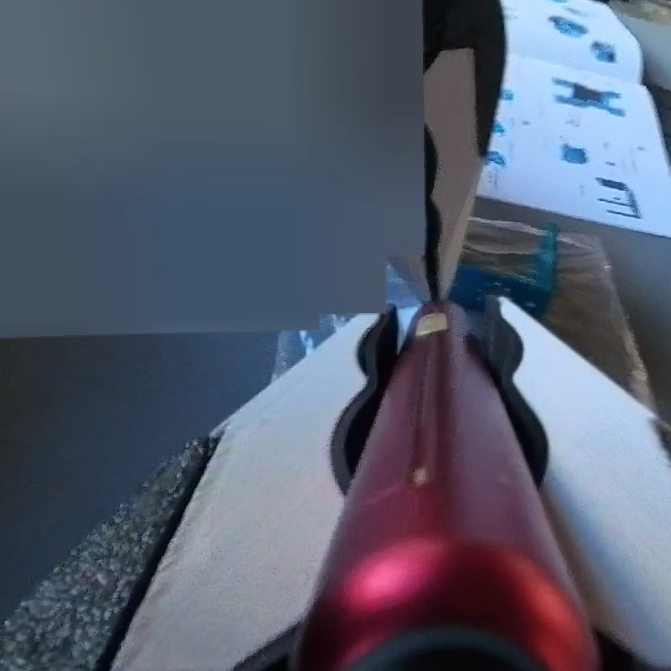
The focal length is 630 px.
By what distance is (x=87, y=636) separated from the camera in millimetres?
71

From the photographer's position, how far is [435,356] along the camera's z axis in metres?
0.104

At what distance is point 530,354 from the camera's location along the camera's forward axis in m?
0.108

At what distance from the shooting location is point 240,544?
7.9cm

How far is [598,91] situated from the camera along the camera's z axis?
482 millimetres

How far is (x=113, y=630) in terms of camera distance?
71 mm

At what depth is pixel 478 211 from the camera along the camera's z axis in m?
0.365
